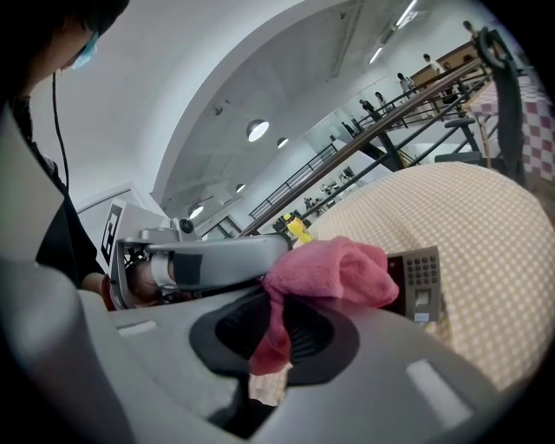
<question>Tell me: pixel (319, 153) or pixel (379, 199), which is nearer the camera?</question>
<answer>pixel (379, 199)</answer>
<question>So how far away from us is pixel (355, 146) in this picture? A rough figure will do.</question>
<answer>75cm</answer>
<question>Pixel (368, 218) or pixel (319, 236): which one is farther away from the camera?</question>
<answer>pixel (319, 236)</answer>
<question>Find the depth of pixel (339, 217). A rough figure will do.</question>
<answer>68cm</answer>
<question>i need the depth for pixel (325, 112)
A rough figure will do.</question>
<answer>481cm</answer>
